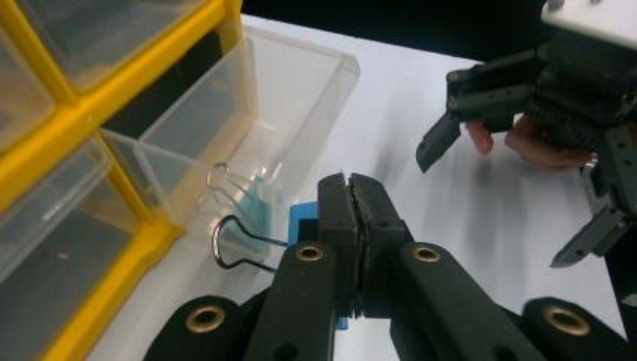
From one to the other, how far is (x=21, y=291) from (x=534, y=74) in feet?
0.989

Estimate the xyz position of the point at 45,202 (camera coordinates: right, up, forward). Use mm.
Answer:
(-108, -9, 128)

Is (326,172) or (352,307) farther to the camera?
(326,172)

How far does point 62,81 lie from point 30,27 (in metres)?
0.020

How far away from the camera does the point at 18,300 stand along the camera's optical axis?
0.142 metres

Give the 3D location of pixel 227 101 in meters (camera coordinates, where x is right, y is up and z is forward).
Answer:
(-0.063, 0.054, 0.224)

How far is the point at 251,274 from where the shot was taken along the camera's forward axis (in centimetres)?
22.5

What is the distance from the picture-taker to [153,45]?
168mm

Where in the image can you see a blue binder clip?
(296,221)

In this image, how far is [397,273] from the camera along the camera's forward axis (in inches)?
2.89

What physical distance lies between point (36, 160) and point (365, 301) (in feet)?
0.429

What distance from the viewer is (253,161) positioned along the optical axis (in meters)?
0.278

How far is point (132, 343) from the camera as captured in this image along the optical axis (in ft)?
0.637

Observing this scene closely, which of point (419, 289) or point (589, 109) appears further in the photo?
point (589, 109)

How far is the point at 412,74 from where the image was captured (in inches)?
14.94

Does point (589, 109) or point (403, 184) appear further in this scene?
point (403, 184)

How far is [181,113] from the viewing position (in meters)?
0.176

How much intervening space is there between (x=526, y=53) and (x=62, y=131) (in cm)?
25.5
